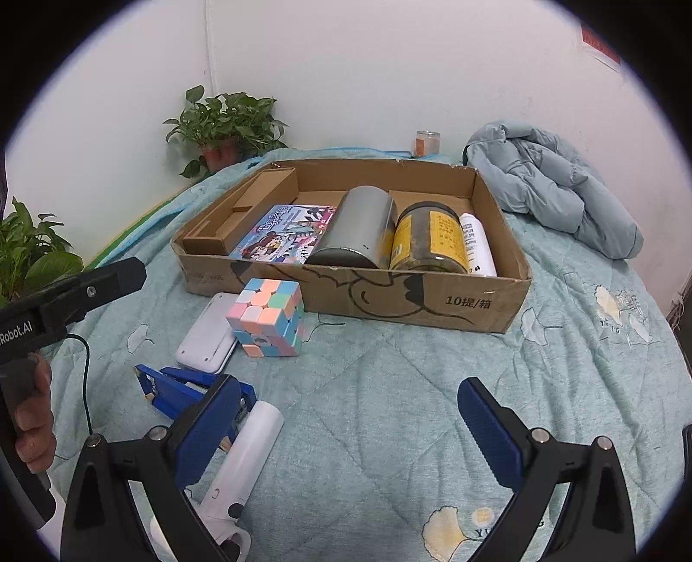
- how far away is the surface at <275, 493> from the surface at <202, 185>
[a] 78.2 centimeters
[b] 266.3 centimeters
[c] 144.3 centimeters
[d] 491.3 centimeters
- [a]
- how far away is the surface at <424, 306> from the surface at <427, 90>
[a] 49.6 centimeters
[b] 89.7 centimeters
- [b]
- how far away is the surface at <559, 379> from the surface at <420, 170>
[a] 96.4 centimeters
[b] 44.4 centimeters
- [b]
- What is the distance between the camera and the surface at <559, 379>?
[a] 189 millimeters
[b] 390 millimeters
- [a]
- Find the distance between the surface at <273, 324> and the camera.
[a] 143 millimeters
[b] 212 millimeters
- [b]
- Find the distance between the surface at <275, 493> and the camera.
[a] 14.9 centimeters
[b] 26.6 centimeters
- [a]
